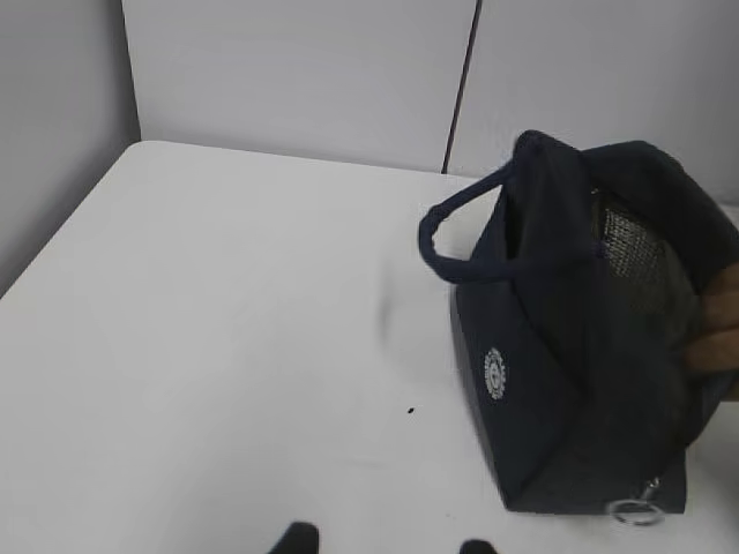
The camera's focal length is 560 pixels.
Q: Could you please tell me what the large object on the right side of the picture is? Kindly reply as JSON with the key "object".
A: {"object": "bag"}
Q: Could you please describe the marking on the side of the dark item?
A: A small, pale oval logo
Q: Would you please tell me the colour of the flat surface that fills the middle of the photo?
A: The surface is white.
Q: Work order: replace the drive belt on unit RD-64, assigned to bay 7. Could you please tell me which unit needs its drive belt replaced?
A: Unit RD-64
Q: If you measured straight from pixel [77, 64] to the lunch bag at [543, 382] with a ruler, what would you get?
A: approx. 0.522 m
